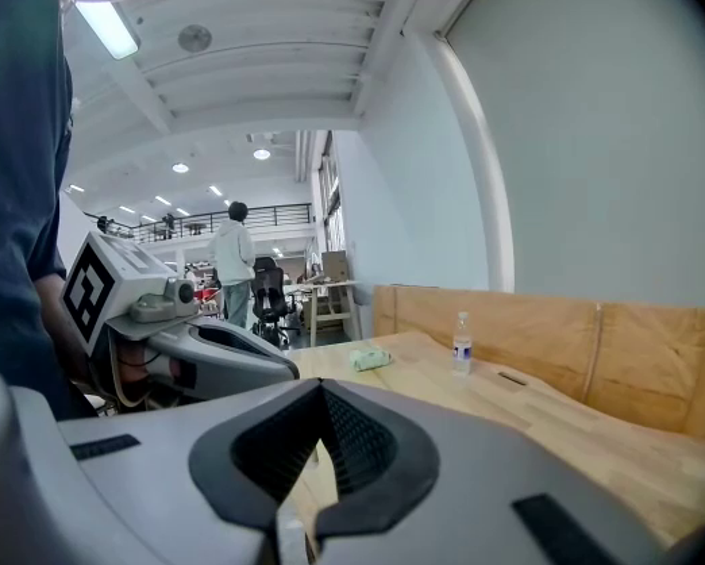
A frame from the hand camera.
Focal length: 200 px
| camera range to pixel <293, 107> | 5.8 feet. |
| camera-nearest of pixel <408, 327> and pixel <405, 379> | Pixel <405, 379>. |
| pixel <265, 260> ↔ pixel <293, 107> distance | 6.4 feet. |
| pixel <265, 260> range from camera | 8.7 feet. |
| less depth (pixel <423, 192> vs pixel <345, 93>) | Pixel <423, 192>. |
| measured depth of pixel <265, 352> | 0.5 feet. |
